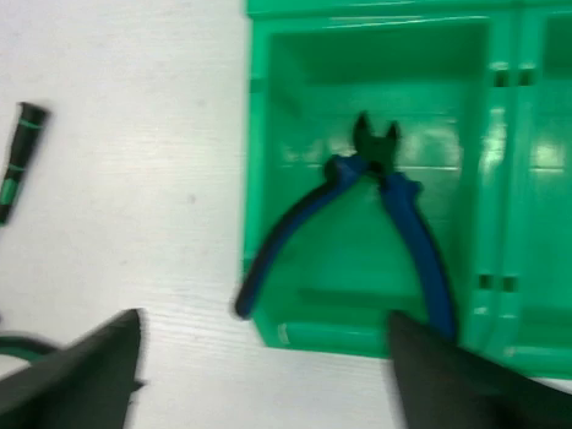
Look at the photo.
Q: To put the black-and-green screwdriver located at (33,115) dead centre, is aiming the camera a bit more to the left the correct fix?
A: yes
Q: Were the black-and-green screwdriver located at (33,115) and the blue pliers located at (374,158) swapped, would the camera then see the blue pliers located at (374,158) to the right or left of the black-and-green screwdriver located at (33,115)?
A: left
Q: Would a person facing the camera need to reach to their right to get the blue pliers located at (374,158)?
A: no
